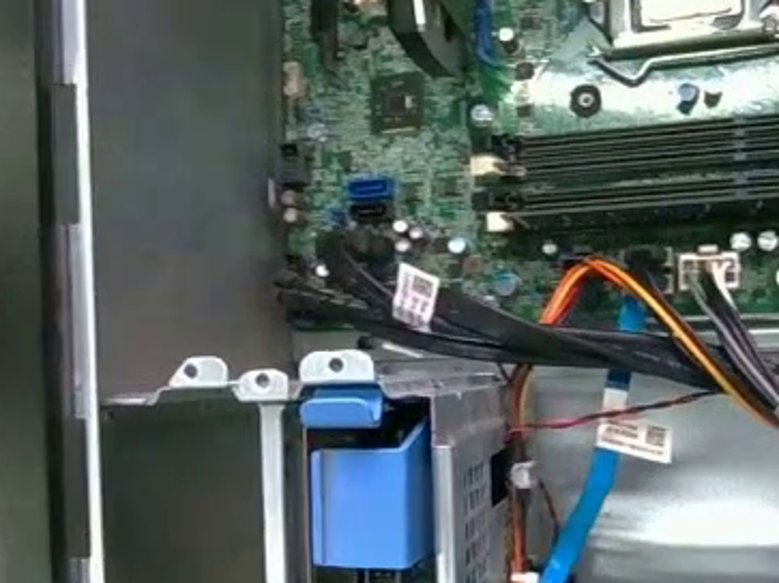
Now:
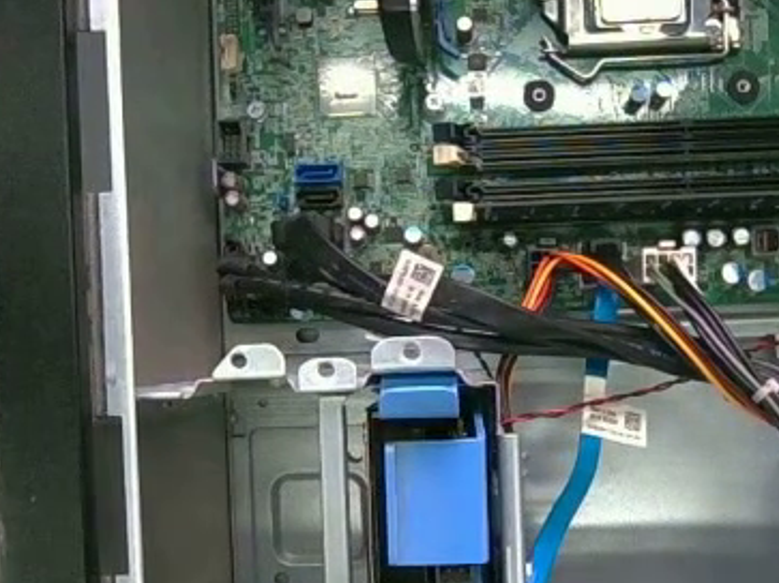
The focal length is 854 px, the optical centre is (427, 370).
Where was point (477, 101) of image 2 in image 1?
[524, 110]
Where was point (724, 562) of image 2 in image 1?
out of view
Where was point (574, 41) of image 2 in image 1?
[619, 43]
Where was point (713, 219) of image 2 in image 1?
[767, 221]
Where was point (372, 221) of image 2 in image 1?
[416, 233]
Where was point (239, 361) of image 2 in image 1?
[190, 371]
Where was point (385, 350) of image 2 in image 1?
[313, 363]
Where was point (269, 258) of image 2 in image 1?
[321, 270]
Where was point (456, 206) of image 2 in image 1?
[490, 216]
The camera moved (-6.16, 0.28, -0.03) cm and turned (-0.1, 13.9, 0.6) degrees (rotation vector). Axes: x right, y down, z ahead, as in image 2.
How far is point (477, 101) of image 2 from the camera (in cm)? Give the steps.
Match in image 1: (524, 110)
Lens distortion: small
With the camera's turn undone = (524, 110) rotated by (0.1, -13.9, -0.6) degrees = (313, 108)
Disparity in x = 313 - 477 = -164 px
Pixels from centre = 313 - 427 = -114 px
Depth = (focal length * move right - pixels from centre * move ahead) / disparity = (854 * (-6.16) - (-114) * (-0.03)) / (-164) = (-5260.64 - 3.42) / (-164) = -5264.06 / (-164) = 32.1 cm
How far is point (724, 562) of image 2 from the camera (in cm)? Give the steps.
Match in image 1: out of view, so can't triangulate
Estimated depth ~ 33.9 cm
